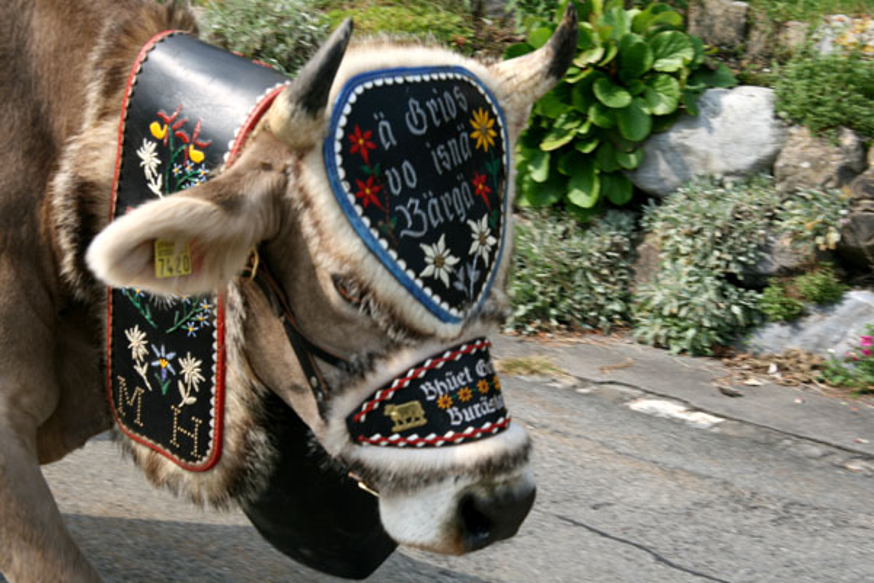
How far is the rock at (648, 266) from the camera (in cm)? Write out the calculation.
Edges: (649, 232), (638, 290)
Real span: about 33.7 cm
Span in pixels = sqrt((649 - 638)^2 + (290 - 232)^2) = 59 px
Focal length: about 1030 px
Depth = focal length * real span / span in pixels = 1030 * 33.7 / 59 = 588.3 cm
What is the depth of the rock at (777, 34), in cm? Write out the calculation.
Edges: (747, 36), (808, 36)
Real span: about 37.7 cm
Span in pixels = 808 - 747 = 61 px
Depth = focal length * real span / span in pixels = 1030 * 37.7 / 61 = 636.6 cm
